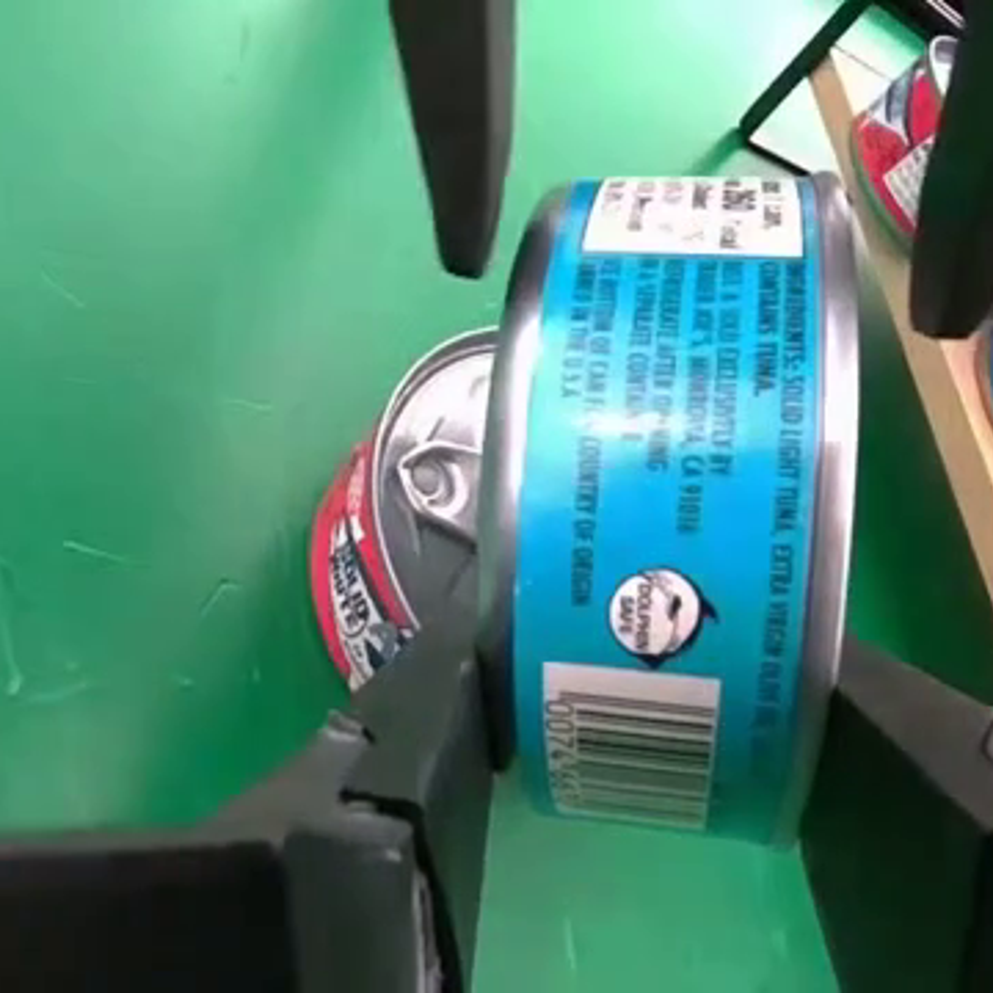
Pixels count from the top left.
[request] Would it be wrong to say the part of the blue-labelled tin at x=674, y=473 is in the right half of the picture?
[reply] No.
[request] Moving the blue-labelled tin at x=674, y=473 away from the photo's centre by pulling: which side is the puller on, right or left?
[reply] Right.
